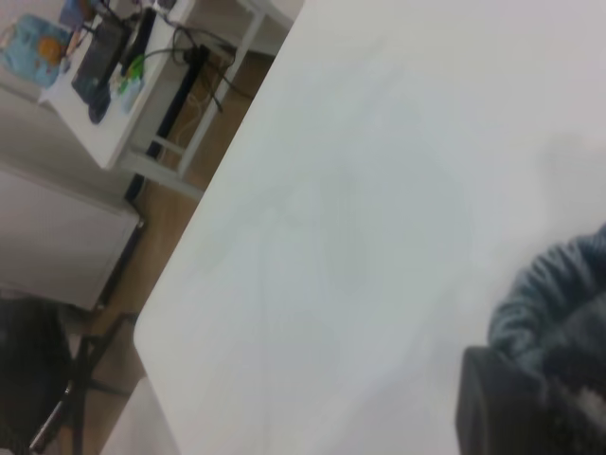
From the camera's viewpoint, the farther of the spot at pixel x=96, y=290 and the spot at pixel x=559, y=27 is the spot at pixel x=96, y=290.
In this photo, of the spot at pixel x=547, y=96 and the wooden floor at pixel x=175, y=213, the one closer to the camera is the spot at pixel x=547, y=96.
The depth of the spot at pixel x=242, y=170 is 0.641 meters.
Relative to the camera, the spot at pixel x=446, y=200 sits at a depth of 0.399 meters.
Looking through the camera, the spot at pixel x=463, y=189 is about 0.391 meters away.
The image puts the spot at pixel x=471, y=414 at a depth of 0.117 meters.
